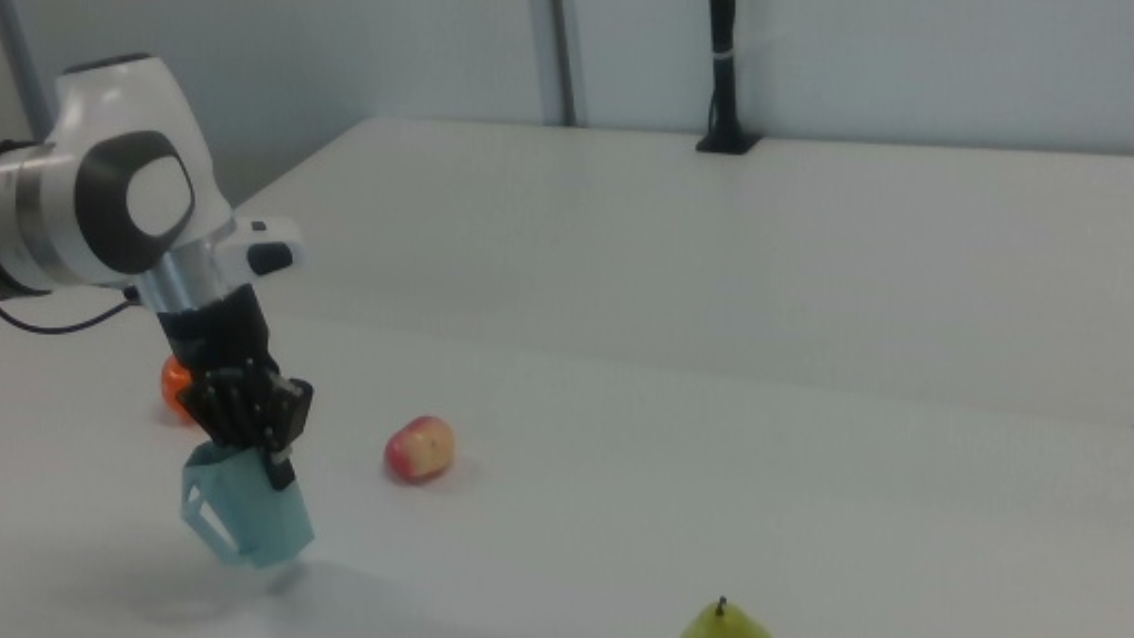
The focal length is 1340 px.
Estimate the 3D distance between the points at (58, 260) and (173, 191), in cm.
9.0
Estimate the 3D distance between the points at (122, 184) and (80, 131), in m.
0.052
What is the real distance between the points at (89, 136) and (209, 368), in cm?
20.7
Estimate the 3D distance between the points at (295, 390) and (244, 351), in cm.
4.9
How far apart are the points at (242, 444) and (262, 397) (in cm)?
6.1
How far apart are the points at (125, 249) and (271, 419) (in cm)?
23.2
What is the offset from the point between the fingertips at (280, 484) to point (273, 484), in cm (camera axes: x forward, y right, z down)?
-0.1, -0.5, 0.0
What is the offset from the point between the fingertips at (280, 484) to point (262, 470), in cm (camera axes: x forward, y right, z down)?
-1.3, -1.2, -1.2
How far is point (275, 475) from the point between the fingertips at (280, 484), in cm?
2.1
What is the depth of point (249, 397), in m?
1.055
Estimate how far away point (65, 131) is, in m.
0.893
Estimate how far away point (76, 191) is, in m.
0.859
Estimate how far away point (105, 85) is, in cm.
91.3
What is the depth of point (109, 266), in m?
0.886
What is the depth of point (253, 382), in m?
1.043
